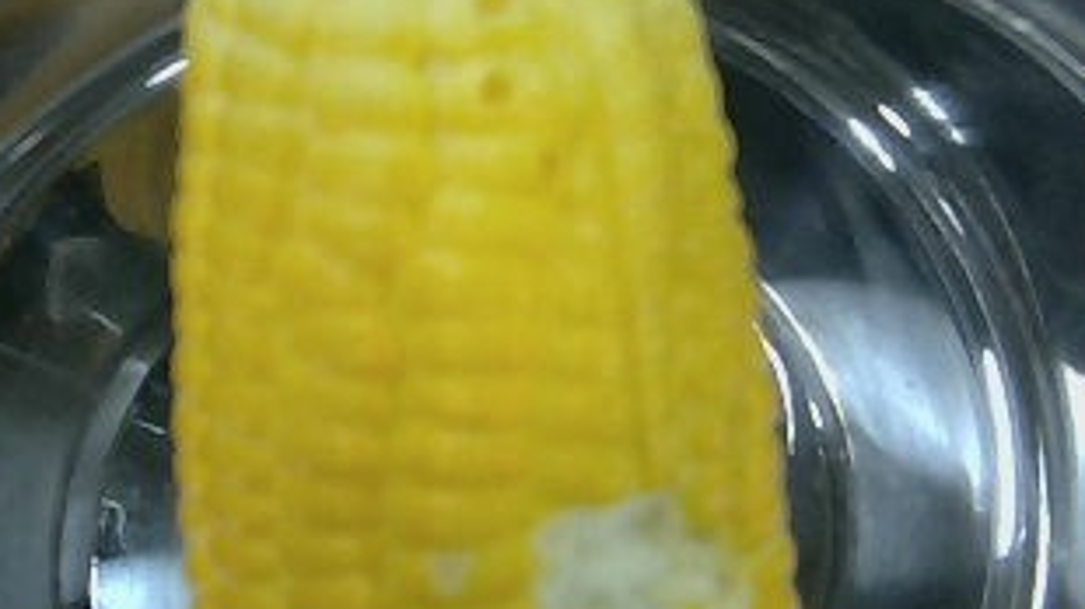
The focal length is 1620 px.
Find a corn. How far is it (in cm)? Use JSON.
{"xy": [477, 418], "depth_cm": 10.9}
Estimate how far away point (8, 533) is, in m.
0.255
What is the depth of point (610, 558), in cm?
11.2
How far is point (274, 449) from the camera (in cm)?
11.6
